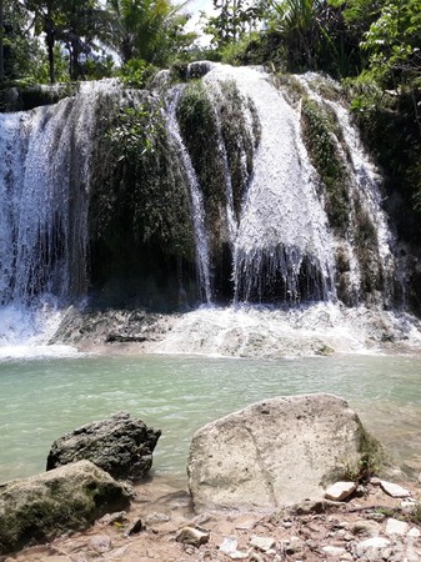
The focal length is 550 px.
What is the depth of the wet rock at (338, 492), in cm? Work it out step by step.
Edges: (324, 490), (355, 490)
Real span: about 17.6 cm
Span in pixels = 355 - 324 = 31 px
Depth = focal length * real span / span in pixels = 550 * 17.6 / 31 = 312.3 cm
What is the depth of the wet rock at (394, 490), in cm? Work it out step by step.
Edges: (378, 484), (411, 494)
Real span: about 19.6 cm
Span in pixels = sqrt((411 - 378)^2 + (494 - 484)^2) = 34 px
Depth = focal length * real span / span in pixels = 550 * 19.6 / 34 = 317.1 cm
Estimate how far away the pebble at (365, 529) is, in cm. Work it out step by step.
Edges: (350, 528), (380, 529)
Real span: about 14.4 cm
Span in pixels = sqrt((380 - 350)^2 + (529 - 528)^2) = 30 px
Depth = focal length * real span / span in pixels = 550 * 14.4 / 30 = 264.0 cm
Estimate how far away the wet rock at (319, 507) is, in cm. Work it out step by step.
Edges: (291, 508), (341, 504)
Real span: about 27.3 cm
Span in pixels = sqrt((341 - 291)^2 + (508 - 504)^2) = 50 px
Depth = focal length * real span / span in pixels = 550 * 27.3 / 50 = 300.3 cm
